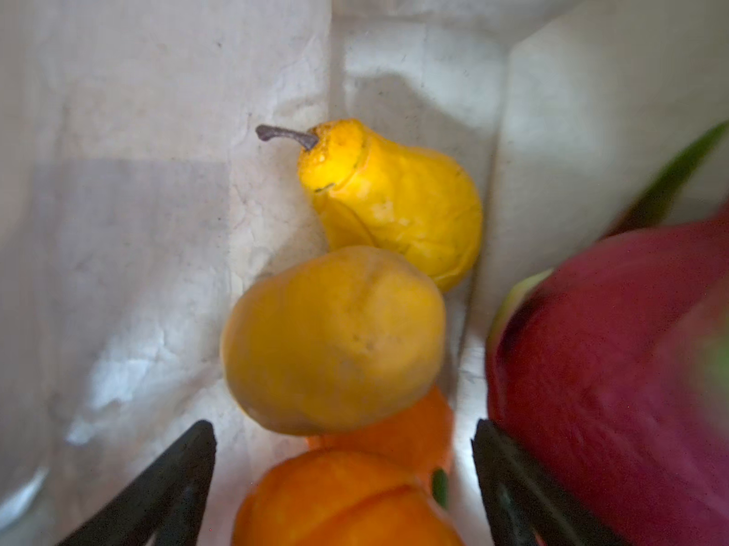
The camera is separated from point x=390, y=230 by 10.6 centimeters.
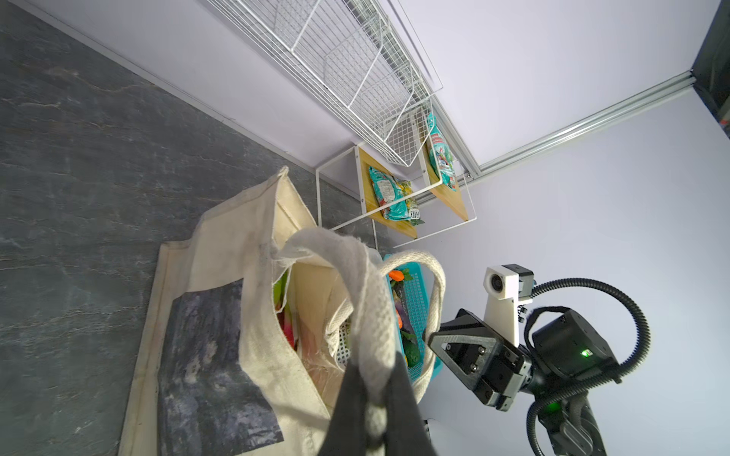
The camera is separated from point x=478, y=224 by 91.0 centimeters.
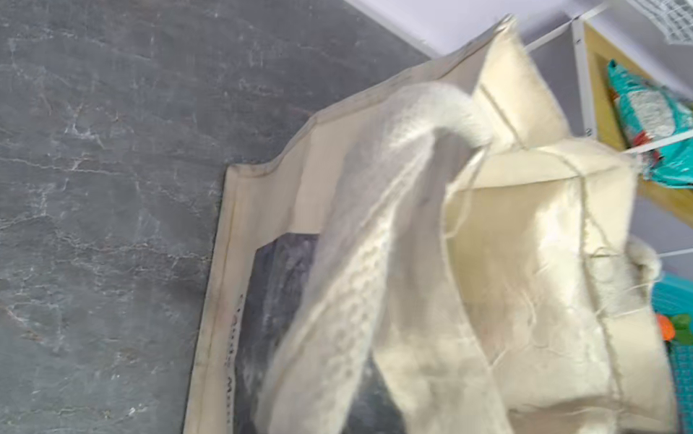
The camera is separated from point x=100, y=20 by 43.1 centimeters.
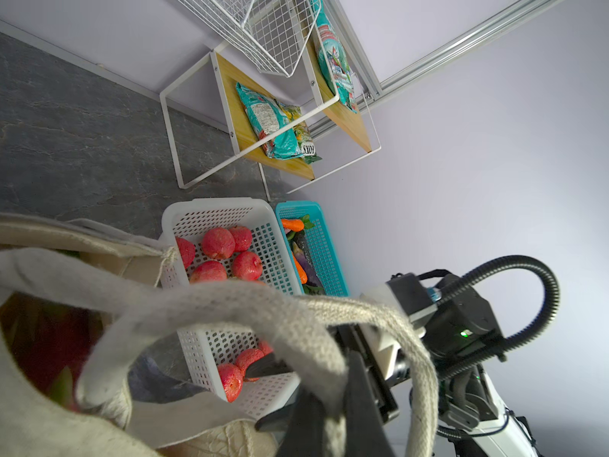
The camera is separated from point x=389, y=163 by 76.7 centimeters.
